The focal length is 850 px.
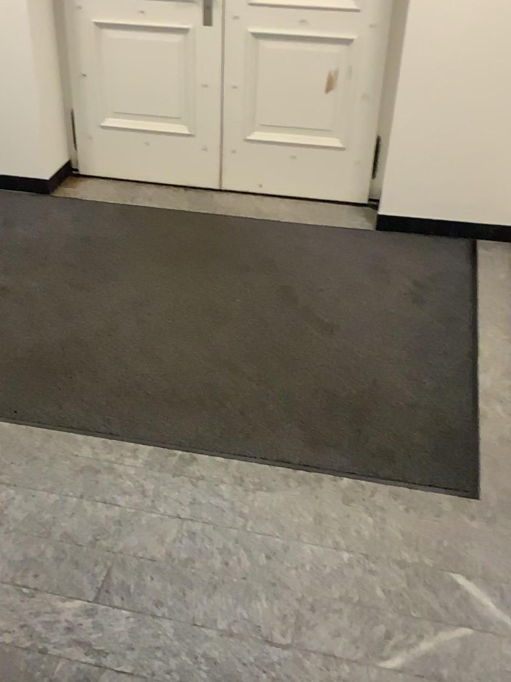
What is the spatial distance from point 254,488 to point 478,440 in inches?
34.6

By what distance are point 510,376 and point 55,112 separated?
9.29 ft

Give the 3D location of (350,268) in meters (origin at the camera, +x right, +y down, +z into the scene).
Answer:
(0.48, -0.36, 4.34)

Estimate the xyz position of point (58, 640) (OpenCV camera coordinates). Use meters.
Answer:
(-0.56, 0.86, 2.39)

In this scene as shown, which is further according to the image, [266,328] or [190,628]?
[266,328]

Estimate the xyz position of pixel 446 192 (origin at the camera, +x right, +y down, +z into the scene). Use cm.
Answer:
(97, -76, 446)

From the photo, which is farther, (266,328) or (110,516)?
(266,328)

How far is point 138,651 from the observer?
2.37 meters

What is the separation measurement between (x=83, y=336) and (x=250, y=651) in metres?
1.77

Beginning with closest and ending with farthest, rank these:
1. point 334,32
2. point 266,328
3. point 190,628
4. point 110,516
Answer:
1. point 190,628
2. point 110,516
3. point 266,328
4. point 334,32

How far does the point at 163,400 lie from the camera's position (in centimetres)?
336

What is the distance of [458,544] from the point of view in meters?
2.77

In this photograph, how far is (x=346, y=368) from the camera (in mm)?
3597

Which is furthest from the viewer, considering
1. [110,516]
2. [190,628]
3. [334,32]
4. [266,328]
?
[334,32]

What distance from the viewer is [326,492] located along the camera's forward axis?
2.97 metres

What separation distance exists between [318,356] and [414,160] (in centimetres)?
134

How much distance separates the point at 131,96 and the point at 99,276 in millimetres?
1233

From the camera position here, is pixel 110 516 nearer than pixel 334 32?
Yes

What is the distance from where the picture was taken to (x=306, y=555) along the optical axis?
8.91 feet

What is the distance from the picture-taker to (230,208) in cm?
491

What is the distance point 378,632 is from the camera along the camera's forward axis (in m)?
2.48

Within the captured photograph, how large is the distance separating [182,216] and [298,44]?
109cm

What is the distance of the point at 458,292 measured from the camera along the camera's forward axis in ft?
13.7
